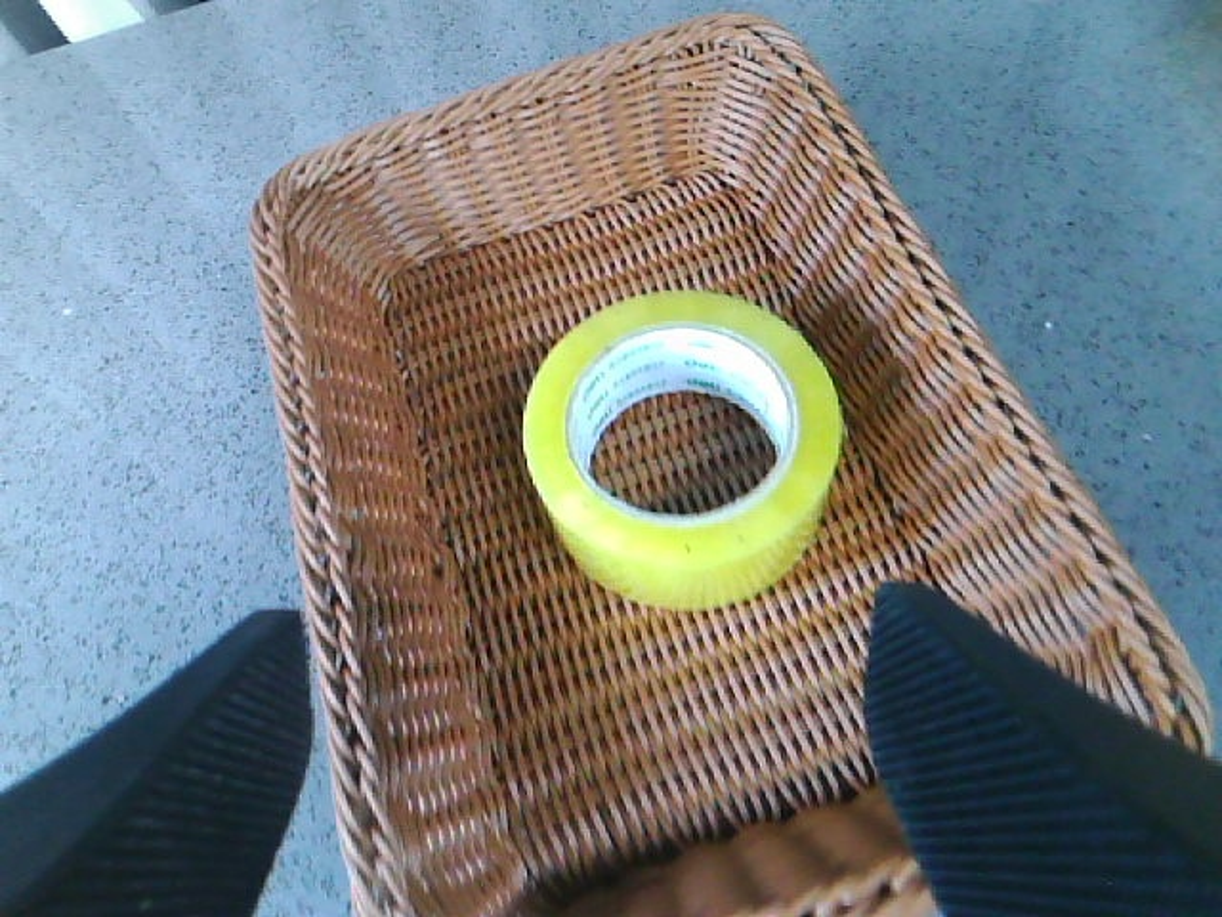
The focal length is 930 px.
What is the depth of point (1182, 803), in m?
0.07
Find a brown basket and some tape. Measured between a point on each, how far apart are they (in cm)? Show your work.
Brown basket: at (545, 740), depth ≈ 33.1 cm
Tape: at (652, 344), depth ≈ 35.6 cm
Difference across the image ≈ 14.6 cm
Depth difference = 35.6 - 33.1 = 2.5 cm
Total distance = √(difference across the image² + depth difference²) = √(14.6² + 2.5²) = 14.8 cm
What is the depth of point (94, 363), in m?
0.45
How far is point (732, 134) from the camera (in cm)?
42.7
